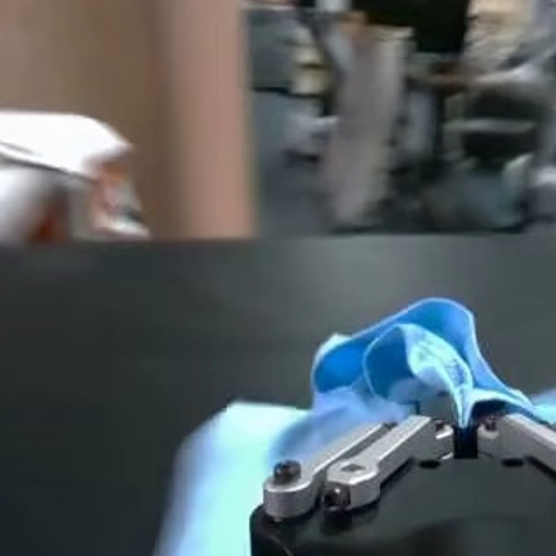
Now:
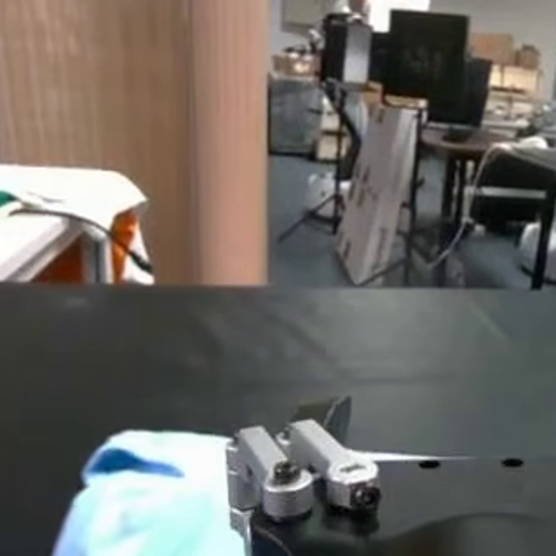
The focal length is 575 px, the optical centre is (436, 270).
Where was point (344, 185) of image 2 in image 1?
[327, 121]
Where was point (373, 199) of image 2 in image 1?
[359, 135]
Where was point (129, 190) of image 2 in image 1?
[103, 136]
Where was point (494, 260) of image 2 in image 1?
[484, 195]
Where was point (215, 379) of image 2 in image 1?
[215, 337]
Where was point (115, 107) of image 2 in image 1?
[80, 42]
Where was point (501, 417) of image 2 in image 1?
[512, 367]
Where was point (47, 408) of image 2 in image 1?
[42, 376]
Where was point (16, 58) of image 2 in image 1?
out of view
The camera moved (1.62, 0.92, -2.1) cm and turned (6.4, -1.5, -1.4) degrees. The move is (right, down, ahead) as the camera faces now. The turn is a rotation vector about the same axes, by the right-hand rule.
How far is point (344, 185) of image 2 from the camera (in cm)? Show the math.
Same point in image 1: (327, 121)
Lens distortion: small
Without the rotation = (327, 121) rotated by (-6.4, 1.5, 1.4) degrees = (348, 186)
Disparity in x = 348 - 344 = 4 px, too small to triangulate
Depth by eye: about 370.2 cm
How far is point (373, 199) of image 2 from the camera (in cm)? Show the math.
Same point in image 1: (359, 135)
Lens distortion: small
Without the rotation = (359, 135) rotated by (-6.4, 1.5, 1.4) degrees = (378, 200)
Disparity in x = 378 - 373 = 5 px, too small to triangulate
Depth by eye: about 273.4 cm
